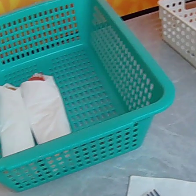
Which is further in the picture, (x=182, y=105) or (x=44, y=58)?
(x=44, y=58)

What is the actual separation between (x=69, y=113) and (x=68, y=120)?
0.53 inches

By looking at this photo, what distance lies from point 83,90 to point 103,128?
206 mm

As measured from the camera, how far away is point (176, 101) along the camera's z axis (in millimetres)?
449

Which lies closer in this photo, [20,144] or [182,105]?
[20,144]

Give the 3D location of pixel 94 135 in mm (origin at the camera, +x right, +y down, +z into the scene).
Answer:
(-4, 36, 289)

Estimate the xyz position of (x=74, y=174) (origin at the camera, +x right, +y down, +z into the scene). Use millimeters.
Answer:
(-33, 99, 384)

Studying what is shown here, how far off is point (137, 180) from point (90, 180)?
0.202 ft

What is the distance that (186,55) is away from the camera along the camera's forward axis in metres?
0.513

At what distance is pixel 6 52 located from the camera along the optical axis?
55.7 centimetres

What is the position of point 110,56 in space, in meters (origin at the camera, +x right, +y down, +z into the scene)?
(0.020, -0.066, 0.476)

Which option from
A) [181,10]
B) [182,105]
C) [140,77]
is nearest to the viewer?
[140,77]

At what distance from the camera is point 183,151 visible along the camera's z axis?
382mm

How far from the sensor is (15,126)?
419mm

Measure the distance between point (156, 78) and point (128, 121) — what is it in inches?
2.80

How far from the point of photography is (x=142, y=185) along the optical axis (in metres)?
0.352

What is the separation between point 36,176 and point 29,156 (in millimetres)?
73

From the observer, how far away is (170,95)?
1.027 feet

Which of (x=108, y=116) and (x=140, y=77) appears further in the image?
(x=108, y=116)

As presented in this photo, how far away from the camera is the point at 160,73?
340 millimetres

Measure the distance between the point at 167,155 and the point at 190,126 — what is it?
62 millimetres

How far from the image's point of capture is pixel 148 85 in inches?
14.15

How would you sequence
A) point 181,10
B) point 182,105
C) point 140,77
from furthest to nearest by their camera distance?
1. point 181,10
2. point 182,105
3. point 140,77
